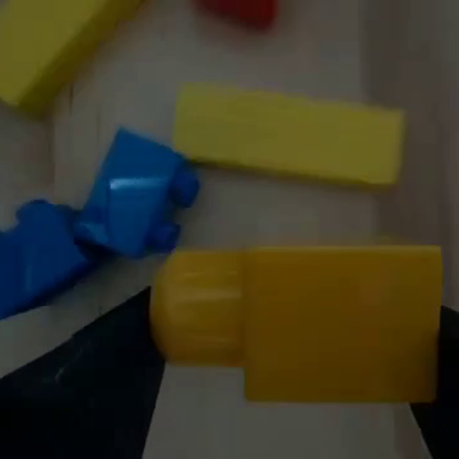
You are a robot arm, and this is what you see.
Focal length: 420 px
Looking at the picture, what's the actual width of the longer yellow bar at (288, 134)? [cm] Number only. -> 2.6
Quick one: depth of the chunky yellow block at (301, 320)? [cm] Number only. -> 8.1
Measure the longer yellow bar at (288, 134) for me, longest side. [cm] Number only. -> 7.3
